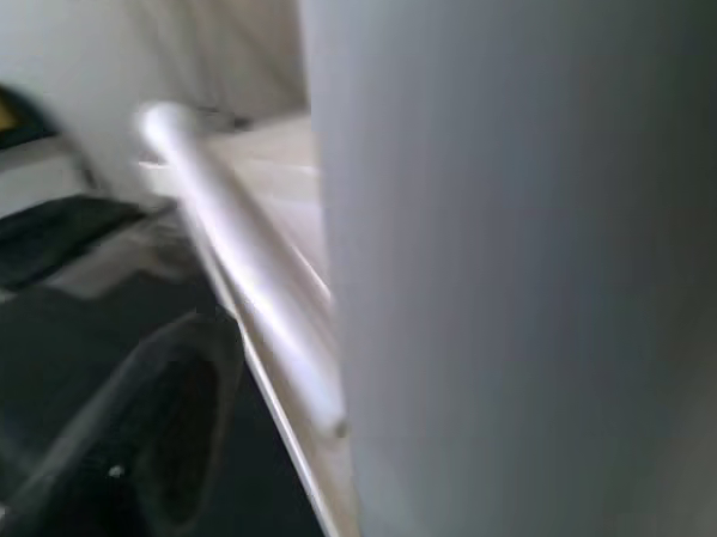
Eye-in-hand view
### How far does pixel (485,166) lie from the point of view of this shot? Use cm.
10.3

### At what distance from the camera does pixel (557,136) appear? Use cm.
9.3

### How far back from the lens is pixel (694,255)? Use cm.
6.5

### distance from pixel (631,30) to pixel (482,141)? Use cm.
3.1

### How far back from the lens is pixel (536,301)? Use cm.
7.5

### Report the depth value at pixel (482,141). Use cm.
10.1

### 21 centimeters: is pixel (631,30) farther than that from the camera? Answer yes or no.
No.

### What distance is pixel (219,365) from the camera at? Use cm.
8.4

